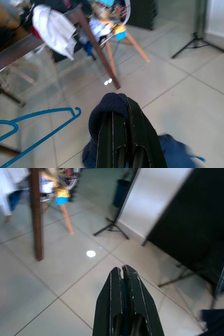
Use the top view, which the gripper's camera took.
Quick one: depth of the navy cloth at 107,106? Reply in plain English.
Answer: 3.2 inches.
Quick one: depth of the spot at pixel 118,133? Reply in plain English.
Answer: 2.7 inches.
Quick one: depth of the spot at pixel 191,96? Reply in plain English.
Answer: 34.0 inches.
Quick one: depth of the spot at pixel 79,37? Reply in plain English.
Answer: 37.1 inches.
Quick one: depth of the spot at pixel 202,117? Reply in plain English.
Answer: 30.3 inches.
Quick one: depth of the spot at pixel 11,21? Reply in plain English.
Answer: 29.3 inches.
Tell me how far into the scene the spot at pixel 216,32 sits, measured from the camera. Reply in plain English.
Answer: The depth is 40.3 inches.
Determine the distance from the navy cloth at 107,106 to the spot at pixel 40,41. Reply in plain English.
Answer: Roughly 30.5 inches.
